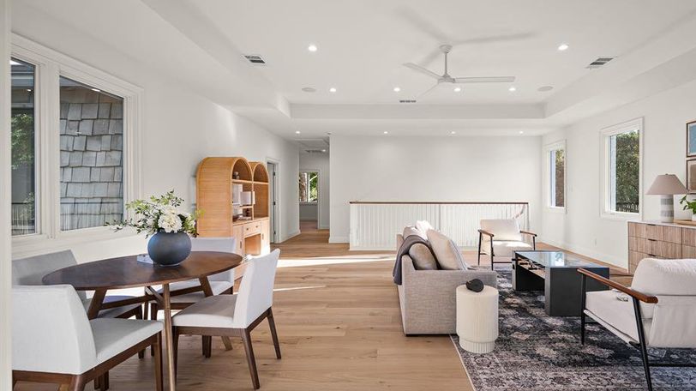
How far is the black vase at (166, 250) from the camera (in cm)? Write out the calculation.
Endpoints: (146, 248), (191, 248)
Real size: about 30.1 cm
Apparent size = 191 - 146 = 45 px
Focal length: about 350 px
Depth = focal length * real size / apparent size = 350 * 30.1 / 45 = 234.1 cm
